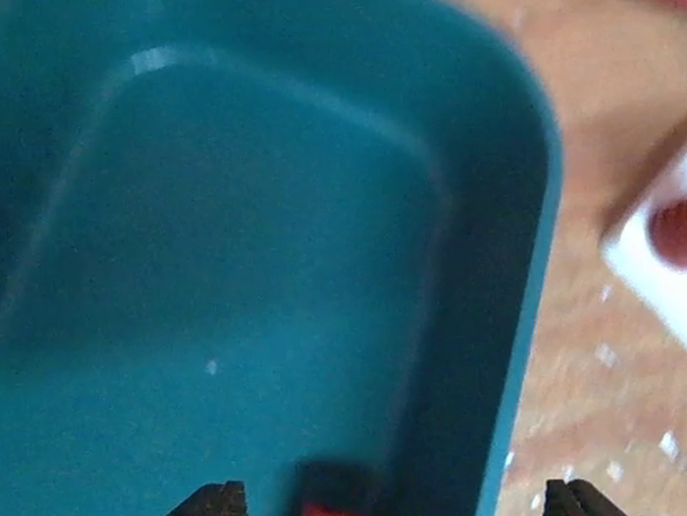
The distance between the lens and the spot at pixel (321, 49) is 9.1 inches.
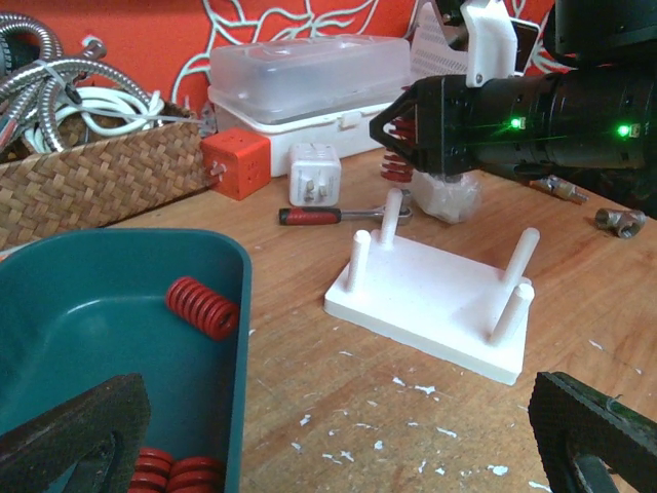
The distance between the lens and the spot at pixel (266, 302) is 13.5 inches.
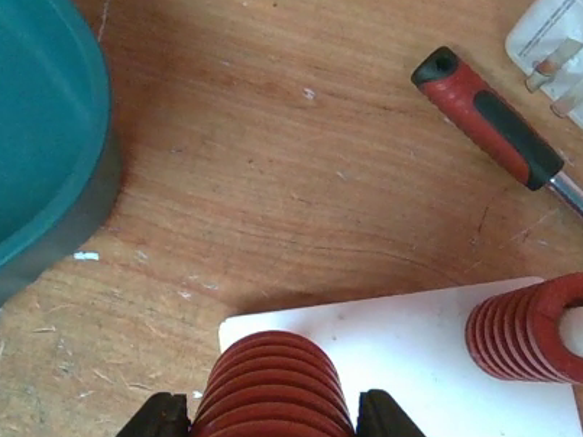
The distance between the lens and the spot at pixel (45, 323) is 8.2 inches.
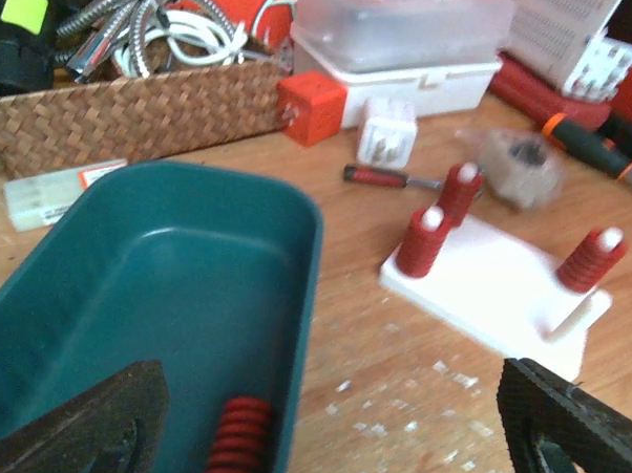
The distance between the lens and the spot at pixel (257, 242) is 13.5 inches.
